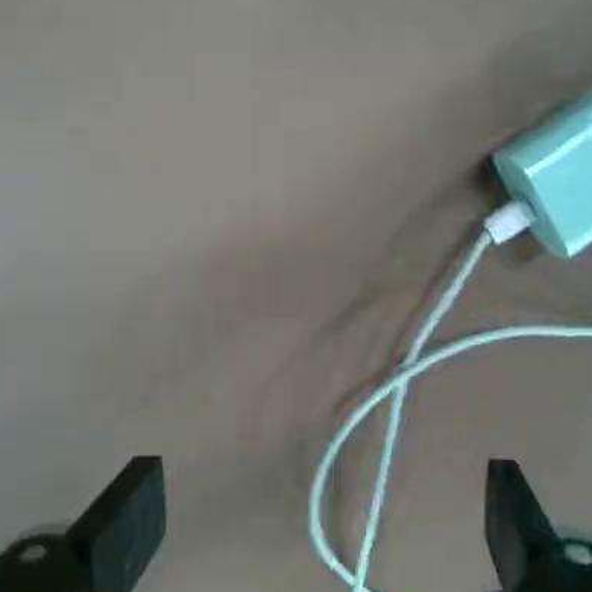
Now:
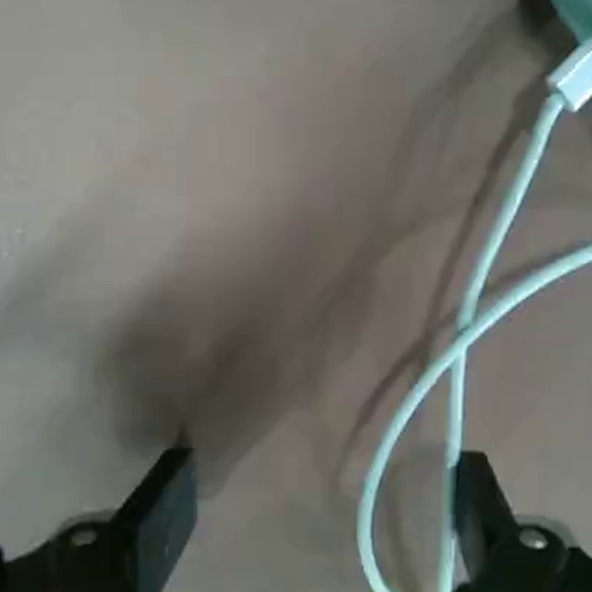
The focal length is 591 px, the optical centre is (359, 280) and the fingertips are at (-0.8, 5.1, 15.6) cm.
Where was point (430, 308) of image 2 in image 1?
[387, 349]
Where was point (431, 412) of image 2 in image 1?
[376, 418]
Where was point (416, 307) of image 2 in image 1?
[377, 349]
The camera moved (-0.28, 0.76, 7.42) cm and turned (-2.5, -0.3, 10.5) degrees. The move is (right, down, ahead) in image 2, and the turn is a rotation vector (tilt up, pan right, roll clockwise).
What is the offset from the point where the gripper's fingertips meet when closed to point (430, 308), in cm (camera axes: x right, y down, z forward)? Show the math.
In image 1: (387, 349)
Lens distortion: small
Without the rotation = (387, 349) rotated by (2.5, 0.3, -10.5) degrees = (400, 317)
Disparity in x = 400 - 430 = -30 px
Pixels from centre = 400 - 359 = 41 px
Depth = (focal length * move right - pixels from centre * move ahead) / disparity = (591 * (-0.28) - 41 * 7.42) / (-30) = (-165.48 - 304.22) / (-30) = -469.7 / (-30) = 15.7 cm
Right of the camera = (x - centre x) * depth / focal length = (430 - 359) * 15.7 / 591 = 1.9 cm
Down from the camera = (y - centre y) * depth / focal length = (308 - 280) * 15.7 / 591 = 0.7 cm
Offset = (right, down, depth) - fingertips = (1.9, 0.7, 15.7) - (-0.8, 5.1, 15.6) = (2.7, -4.4, 0.1) cm
Between the fingers? no
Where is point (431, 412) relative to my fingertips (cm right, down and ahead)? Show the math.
In image 1: (376, 418)
Lens distortion: small
Without the rotation = (376, 418) rotated by (2.5, 0.3, -10.5) degrees = (401, 386)
Disparity in x = 401 - 431 = -30 px
Pixels from centre = 401 - 359 = 42 px
Depth = (focal length * move right - pixels from centre * move ahead) / disparity = (591 * (-0.28) - 42 * 7.42) / (-30) = (-165.48 - 311.64) / (-30) = -477.12 / (-30) = 15.9 cm
Right of the camera = (x - centre x) * depth / focal length = (431 - 359) * 15.9 / 591 = 1.9 cm
Down from the camera = (y - centre y) * depth / focal length = (412 - 280) * 15.9 / 591 = 3.6 cm
Offset = (right, down, depth) - fingertips = (1.9, 3.6, 15.9) - (-0.8, 5.1, 15.6) = (2.7, -1.5, 0.3) cm
Between the fingers? maybe
